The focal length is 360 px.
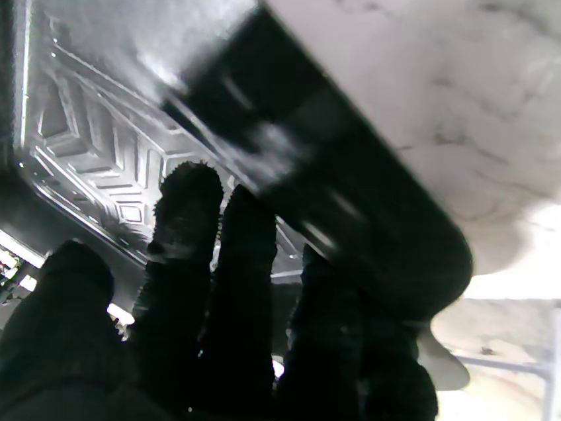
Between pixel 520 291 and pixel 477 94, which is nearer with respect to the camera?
pixel 477 94

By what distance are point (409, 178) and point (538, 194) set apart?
0.130ft

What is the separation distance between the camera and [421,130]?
132 millimetres

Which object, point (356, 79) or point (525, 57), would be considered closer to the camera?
point (525, 57)

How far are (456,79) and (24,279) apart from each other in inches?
60.40

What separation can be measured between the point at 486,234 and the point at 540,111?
5.9 cm

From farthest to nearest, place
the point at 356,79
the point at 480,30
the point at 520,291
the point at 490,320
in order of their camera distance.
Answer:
1. the point at 490,320
2. the point at 520,291
3. the point at 356,79
4. the point at 480,30

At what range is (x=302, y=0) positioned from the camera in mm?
112

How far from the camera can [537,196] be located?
0.136 meters

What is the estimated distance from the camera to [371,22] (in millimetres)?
111

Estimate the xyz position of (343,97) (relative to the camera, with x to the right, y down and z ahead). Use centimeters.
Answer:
(2.0, -3.7, 12.5)

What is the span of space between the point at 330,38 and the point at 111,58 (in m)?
0.089

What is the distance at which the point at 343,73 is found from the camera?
12.5 cm

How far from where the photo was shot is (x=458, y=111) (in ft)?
0.401

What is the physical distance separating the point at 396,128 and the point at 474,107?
2.3cm

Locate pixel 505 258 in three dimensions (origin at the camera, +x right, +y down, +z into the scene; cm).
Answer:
(9.2, 2.0, 16.4)

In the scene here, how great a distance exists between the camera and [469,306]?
0.204 metres

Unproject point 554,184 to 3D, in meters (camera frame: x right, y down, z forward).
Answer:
(0.086, -0.008, 0.130)

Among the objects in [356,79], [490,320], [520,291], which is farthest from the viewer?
[490,320]

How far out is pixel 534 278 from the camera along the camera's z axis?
0.167 meters

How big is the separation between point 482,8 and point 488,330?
0.576 feet

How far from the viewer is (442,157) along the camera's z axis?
0.138 meters

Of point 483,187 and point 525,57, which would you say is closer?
point 525,57
